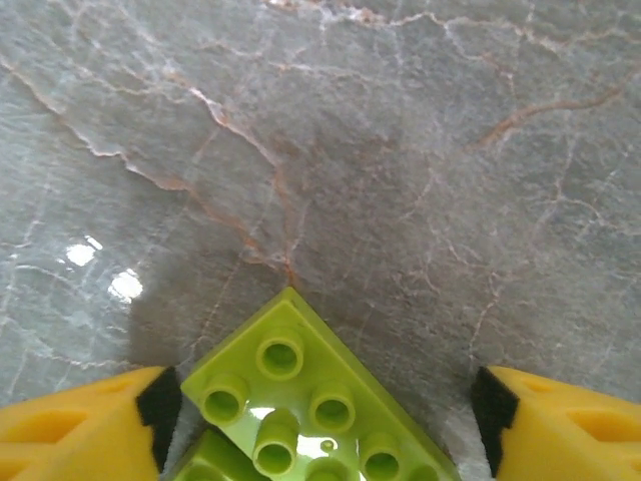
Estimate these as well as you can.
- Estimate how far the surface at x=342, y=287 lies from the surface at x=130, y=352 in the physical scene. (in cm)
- about 5.3 cm
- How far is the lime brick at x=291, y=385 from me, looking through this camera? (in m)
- about 0.084 m
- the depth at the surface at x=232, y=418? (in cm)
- about 8.1 cm
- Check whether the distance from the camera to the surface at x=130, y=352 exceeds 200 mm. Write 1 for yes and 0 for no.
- 0
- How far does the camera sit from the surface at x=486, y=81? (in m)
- about 0.081 m
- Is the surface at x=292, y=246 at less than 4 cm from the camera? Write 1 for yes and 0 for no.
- 0
